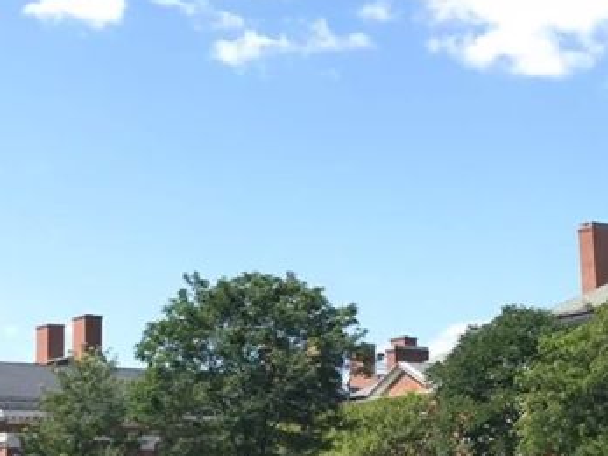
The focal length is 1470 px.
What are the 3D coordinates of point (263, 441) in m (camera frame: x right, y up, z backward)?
(-1.51, -8.01, -55.37)

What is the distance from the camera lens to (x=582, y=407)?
43064 mm

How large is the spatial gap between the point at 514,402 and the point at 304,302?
9103 mm

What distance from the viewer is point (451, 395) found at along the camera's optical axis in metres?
61.3

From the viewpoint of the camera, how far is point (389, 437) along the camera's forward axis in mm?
62532

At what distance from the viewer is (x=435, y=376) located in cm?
6317

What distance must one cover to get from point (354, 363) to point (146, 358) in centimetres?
853

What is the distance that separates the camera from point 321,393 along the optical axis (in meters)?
56.3

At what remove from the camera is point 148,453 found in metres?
77.3

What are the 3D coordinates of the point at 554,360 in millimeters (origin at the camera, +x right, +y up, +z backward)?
(7870, -4155, -46022)

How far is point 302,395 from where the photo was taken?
55730 mm

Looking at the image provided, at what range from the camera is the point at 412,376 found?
71.8 metres

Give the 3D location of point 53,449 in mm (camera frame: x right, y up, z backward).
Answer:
(-11241, -9960, -66272)

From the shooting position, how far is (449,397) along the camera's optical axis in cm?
6122
